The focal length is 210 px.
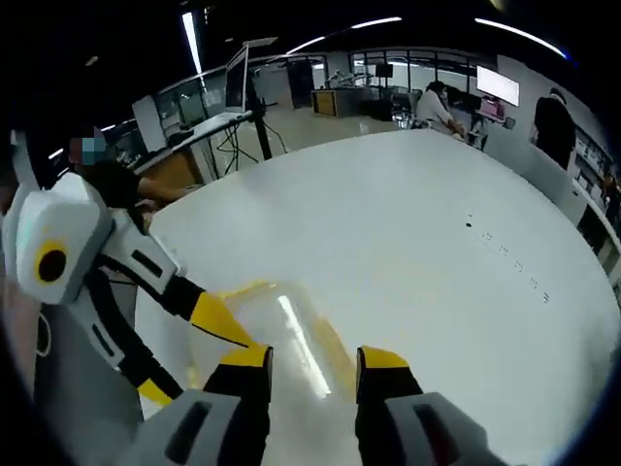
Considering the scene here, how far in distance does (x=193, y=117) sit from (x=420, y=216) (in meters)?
5.175

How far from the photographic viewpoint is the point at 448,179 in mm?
396

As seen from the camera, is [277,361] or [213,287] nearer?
[277,361]

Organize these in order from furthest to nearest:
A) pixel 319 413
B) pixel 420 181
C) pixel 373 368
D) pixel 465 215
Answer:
pixel 420 181 > pixel 465 215 > pixel 319 413 > pixel 373 368

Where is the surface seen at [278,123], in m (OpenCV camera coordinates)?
(-0.670, -2.533, 3.566)

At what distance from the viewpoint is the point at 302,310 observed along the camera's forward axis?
222 mm

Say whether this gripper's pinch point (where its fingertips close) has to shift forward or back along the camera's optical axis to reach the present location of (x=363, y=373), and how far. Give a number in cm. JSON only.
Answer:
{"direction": "back", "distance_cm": 4.8}

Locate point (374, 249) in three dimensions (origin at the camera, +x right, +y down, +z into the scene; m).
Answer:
(0.086, 0.002, 0.273)

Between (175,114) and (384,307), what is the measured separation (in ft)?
17.242

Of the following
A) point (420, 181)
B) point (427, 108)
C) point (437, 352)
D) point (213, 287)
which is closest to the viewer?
point (437, 352)

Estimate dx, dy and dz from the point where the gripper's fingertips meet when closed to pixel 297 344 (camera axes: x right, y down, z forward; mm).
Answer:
(-26, 45, 68)

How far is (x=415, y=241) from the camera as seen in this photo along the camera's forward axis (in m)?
0.274

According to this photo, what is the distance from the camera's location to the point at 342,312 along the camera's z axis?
21.6cm

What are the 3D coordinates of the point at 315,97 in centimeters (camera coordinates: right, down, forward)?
(9.0, -338.4, 367.4)

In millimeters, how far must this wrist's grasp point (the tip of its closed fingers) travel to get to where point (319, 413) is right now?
99

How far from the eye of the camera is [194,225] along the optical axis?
36.5 cm

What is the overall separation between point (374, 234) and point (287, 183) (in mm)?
228

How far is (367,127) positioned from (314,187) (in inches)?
124.66

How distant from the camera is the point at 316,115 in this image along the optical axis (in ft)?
12.637

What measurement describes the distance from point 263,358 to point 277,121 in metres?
4.673

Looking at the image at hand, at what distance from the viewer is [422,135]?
2.163ft

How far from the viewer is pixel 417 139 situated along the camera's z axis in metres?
0.612

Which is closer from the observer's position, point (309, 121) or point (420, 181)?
point (420, 181)

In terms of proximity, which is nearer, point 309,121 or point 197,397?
point 197,397

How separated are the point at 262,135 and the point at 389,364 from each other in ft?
2.758

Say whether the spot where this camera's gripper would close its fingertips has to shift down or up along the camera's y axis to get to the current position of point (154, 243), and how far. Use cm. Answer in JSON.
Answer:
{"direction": "up", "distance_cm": 5.8}

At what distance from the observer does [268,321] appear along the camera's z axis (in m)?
0.216
